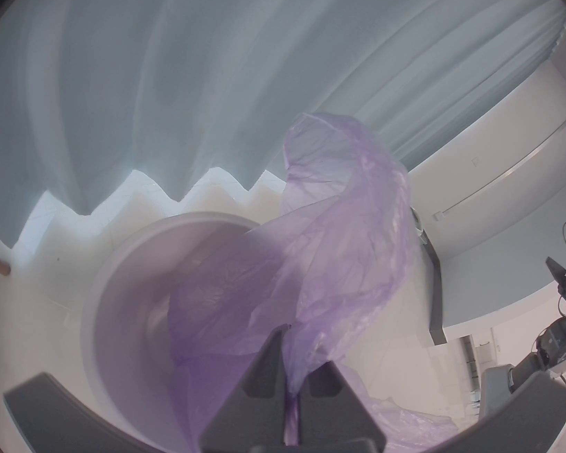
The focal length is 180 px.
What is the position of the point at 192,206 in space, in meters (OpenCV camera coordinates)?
(-0.259, -0.060, 0.484)

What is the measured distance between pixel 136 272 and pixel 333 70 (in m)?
0.471

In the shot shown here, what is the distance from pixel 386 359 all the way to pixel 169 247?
81.8cm

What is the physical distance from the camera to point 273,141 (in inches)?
17.78

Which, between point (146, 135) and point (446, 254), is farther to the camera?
point (446, 254)

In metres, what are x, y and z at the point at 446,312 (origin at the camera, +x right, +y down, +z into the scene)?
(1.145, 0.593, 0.892)

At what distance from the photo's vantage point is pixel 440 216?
5.181 ft

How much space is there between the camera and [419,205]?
5.592 ft

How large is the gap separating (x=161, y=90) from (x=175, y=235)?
10.40 inches

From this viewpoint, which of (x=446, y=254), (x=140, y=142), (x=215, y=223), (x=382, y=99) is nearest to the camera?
(x=215, y=223)

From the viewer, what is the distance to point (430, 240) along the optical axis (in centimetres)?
169.2

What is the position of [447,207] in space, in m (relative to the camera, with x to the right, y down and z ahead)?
(1.780, -0.226, 1.507)

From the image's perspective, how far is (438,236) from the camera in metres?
1.627

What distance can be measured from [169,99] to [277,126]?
10.09 inches

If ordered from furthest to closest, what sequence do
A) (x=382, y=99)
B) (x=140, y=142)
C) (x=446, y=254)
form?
1. (x=446, y=254)
2. (x=382, y=99)
3. (x=140, y=142)

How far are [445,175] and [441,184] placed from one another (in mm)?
104

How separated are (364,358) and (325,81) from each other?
0.805 m

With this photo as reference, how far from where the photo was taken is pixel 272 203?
2.149 ft

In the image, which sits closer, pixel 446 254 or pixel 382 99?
pixel 382 99

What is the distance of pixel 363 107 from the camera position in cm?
42.4

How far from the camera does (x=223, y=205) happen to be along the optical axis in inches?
21.37

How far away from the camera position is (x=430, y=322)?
0.923 meters

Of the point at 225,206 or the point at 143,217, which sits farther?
the point at 225,206
